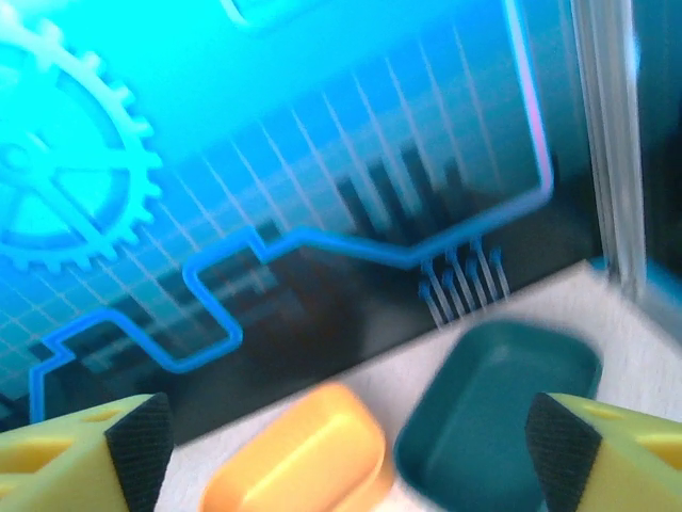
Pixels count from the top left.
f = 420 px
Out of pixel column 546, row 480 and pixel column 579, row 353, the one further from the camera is pixel column 579, row 353.
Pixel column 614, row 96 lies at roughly 45.2 centimetres from the camera.
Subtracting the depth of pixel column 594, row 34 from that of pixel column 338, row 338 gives 20.3 centimetres.
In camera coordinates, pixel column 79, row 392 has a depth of 61.8 centimetres.
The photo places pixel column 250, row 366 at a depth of 63.6 centimetres.
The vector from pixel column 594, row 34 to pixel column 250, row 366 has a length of 60.0 centimetres.
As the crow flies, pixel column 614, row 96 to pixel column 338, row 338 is 46.2 centimetres.
